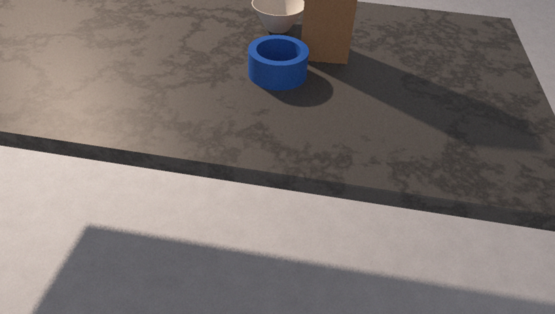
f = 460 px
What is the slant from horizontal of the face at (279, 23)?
60°
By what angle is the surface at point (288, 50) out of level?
90°
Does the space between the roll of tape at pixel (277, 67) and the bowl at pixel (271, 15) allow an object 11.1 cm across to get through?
nope
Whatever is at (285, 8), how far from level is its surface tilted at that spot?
60°
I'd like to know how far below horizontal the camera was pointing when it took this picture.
42°
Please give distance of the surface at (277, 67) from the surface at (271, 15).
17.5 cm
